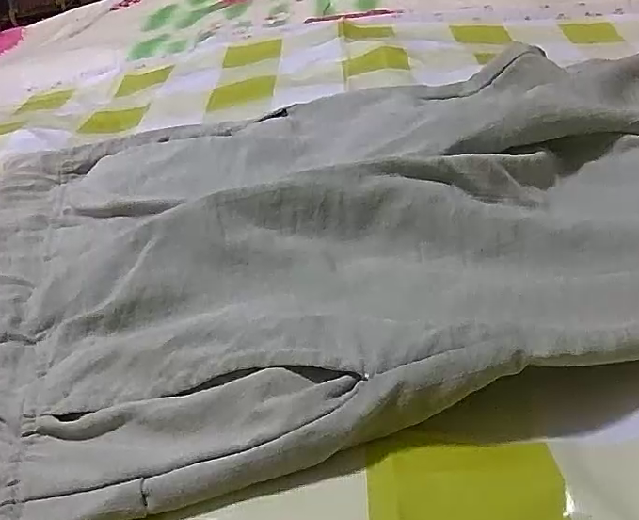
Camera-to-surface at (129, 161) range (mm)? Digits only. 414
Between the surface at (576, 255) and the surface at (484, 416), what's closest to the camera? surface at (484, 416)
Which object, the surface at (629, 178) or the surface at (623, 394), has more distance to the camera? surface at (629, 178)
Quick sanity check: the surface at (151, 455) more than 310 millimetres out from the camera? True or false? False.
The surface at (290, 121) is how far from the camera (mm)? Digits only. 451
